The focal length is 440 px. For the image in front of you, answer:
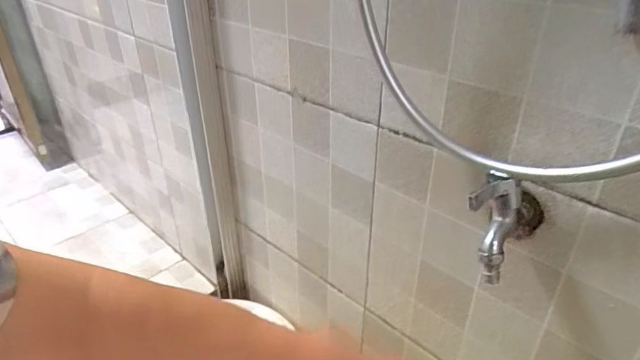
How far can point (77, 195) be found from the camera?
4.844ft

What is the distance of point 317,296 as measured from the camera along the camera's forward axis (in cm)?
74.1

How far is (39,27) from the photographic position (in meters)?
1.25

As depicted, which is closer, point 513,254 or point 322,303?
point 513,254

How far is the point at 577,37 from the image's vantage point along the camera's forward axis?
32.6 cm

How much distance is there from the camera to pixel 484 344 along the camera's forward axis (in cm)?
51.8

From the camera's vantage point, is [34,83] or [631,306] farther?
[34,83]

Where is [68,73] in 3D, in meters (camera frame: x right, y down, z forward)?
(-0.718, -0.303, 1.255)

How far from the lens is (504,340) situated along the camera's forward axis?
494 millimetres

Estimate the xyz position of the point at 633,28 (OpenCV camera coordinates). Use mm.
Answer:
(214, -103, 299)

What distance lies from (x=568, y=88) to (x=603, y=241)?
0.448ft

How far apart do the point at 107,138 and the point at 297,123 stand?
0.88 metres

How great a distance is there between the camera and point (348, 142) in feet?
1.81

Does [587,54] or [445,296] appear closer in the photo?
[587,54]

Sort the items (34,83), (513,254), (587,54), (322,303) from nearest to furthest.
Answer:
(587,54) < (513,254) < (322,303) < (34,83)

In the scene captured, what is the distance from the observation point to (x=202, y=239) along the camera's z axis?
3.528ft

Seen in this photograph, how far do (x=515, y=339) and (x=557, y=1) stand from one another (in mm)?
346

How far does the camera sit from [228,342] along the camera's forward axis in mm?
314

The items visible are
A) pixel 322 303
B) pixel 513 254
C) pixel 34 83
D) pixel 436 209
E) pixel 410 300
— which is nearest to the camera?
pixel 513 254

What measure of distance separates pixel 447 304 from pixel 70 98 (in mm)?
1278

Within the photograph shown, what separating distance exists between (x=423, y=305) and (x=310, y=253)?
20.9 centimetres

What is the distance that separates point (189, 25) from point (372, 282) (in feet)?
1.71

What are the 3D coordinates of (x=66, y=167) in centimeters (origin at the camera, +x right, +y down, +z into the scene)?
(-86.6, -4.3, 149.9)
